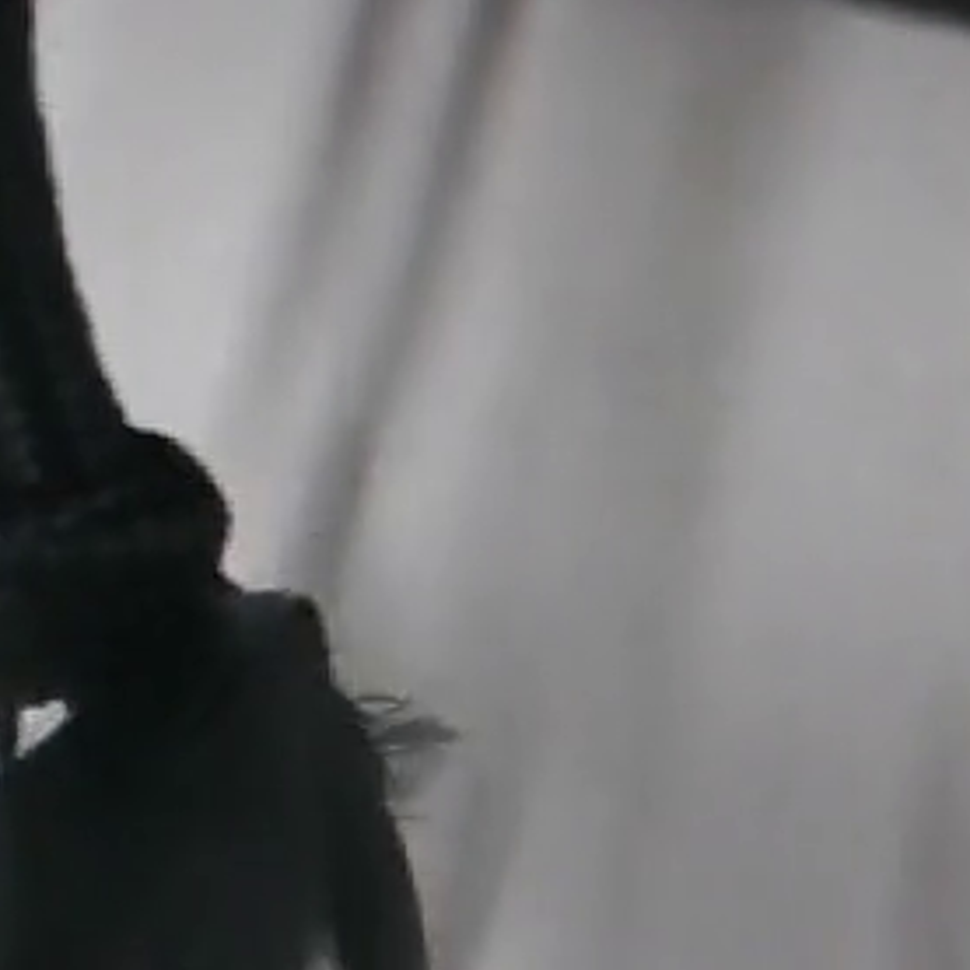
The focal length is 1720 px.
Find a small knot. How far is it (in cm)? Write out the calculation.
Pixel: (64, 597)
Endpoints: (39, 499), (111, 685)
Apparent size = sqrt((111 - 39)^2 + (685 - 499)^2) = 199 px
True size: about 1.3 cm
Distance = focal length * true size / apparent size = 1720 * 1.3 / 199 = 11.2 cm
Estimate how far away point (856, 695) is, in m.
0.220
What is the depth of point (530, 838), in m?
0.214
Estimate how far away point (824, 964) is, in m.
0.213
